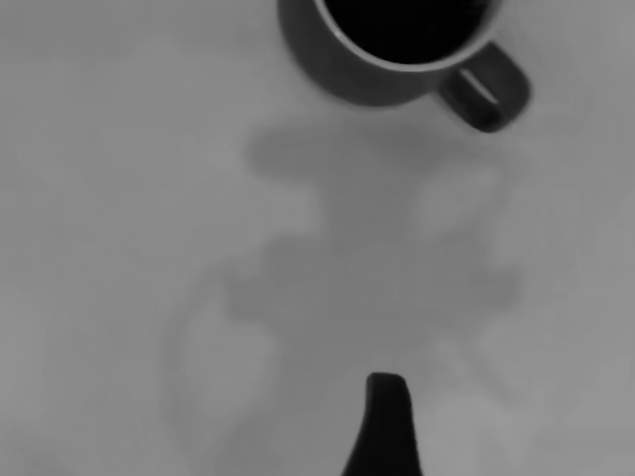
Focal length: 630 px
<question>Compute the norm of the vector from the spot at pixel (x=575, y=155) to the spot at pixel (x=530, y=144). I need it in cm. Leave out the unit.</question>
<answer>2.7</answer>
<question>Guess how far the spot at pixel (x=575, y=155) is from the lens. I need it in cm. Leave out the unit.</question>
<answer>35.8</answer>
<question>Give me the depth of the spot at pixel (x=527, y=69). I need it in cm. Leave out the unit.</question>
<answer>35.0</answer>
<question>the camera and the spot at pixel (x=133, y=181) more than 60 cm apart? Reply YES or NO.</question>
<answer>NO</answer>
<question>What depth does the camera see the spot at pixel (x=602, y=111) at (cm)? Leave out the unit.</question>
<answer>35.8</answer>
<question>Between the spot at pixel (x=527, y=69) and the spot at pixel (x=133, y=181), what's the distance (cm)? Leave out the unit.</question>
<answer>22.1</answer>
